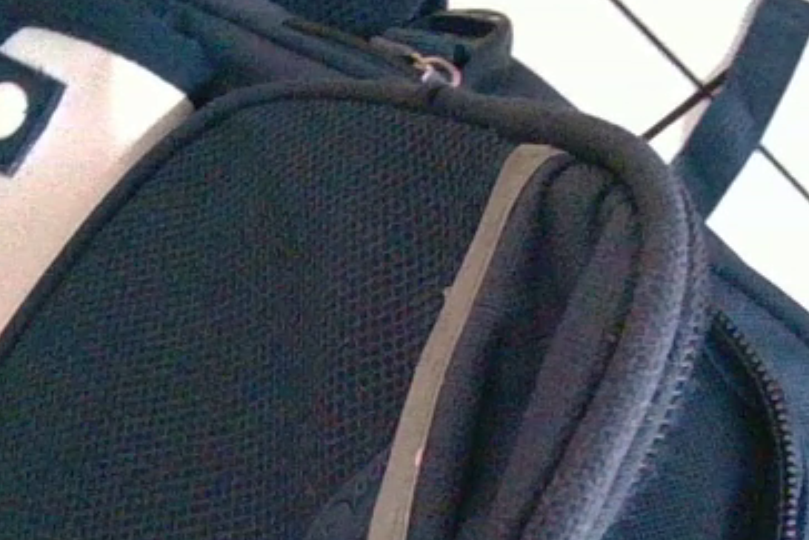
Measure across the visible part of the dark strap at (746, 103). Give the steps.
Actual span ~ 2.3 cm
Edges: (718, 89), (772, 116)
Apparent span = sqrt((772 - 718)**2 + (116 - 89)**2) = 60 px
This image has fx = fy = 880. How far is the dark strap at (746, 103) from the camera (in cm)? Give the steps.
Distance = focal length * actual span / apparent span = 880 * 2.3 / 60 = 33.7 cm
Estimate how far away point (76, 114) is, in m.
0.209
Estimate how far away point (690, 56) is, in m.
0.338
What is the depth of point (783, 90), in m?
0.336
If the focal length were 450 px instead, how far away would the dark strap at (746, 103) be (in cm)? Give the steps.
Distance = focal length * actual span / apparent span = 450 * 2.3 / 60 = 17.2 cm
